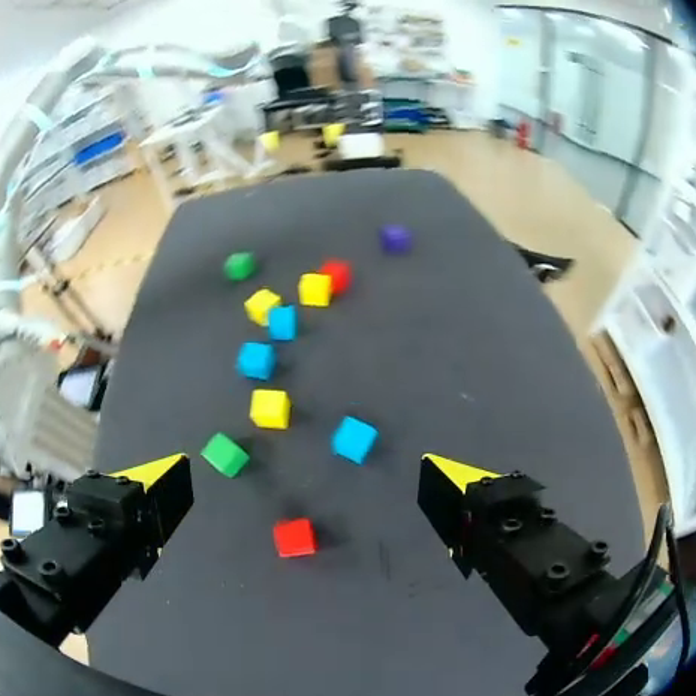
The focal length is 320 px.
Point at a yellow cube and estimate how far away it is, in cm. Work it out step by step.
Position in the image: (268, 403)
Edge pixels: (250, 409), (289, 409)
Apparent size = 289 − 250 = 39 px
Physical size ≈ 3.9 cm
Distance = focal length × physical size / apparent size = 320 × 3.9 / 39 = 32.0 cm
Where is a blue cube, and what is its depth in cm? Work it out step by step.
Position in the image: (355, 437)
Edge pixels: (335, 431), (370, 448)
Apparent size = √((370 − 335)² + (448 − 431)²) = 39 px
Physical size ≈ 3.6 cm
Distance = focal length × physical size / apparent size = 320 × 3.6 / 39 = 29.5 cm
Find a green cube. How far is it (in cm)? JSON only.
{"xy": [222, 452], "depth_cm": 28.3}
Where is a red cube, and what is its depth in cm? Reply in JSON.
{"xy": [295, 539], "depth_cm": 23.1}
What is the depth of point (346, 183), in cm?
65.1
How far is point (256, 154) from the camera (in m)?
2.879
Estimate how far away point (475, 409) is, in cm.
31.5
